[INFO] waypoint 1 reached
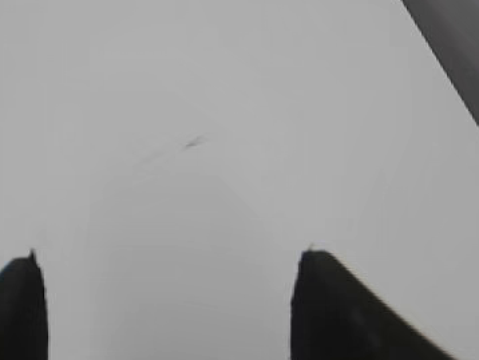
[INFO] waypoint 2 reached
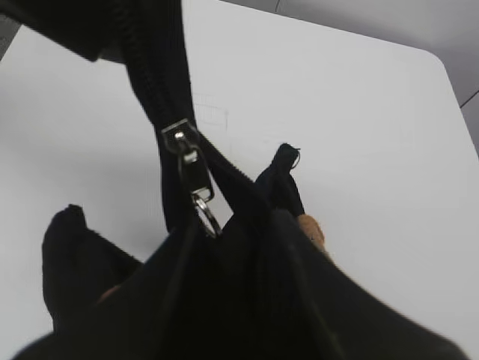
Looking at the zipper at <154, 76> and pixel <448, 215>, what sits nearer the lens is the zipper at <154, 76>.
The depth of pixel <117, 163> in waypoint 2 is 35.3 cm.
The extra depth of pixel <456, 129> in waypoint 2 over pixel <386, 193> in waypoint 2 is 8.5 cm.
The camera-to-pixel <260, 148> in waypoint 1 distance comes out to 38.1 cm.
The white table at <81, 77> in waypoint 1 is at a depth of 40.4 cm.
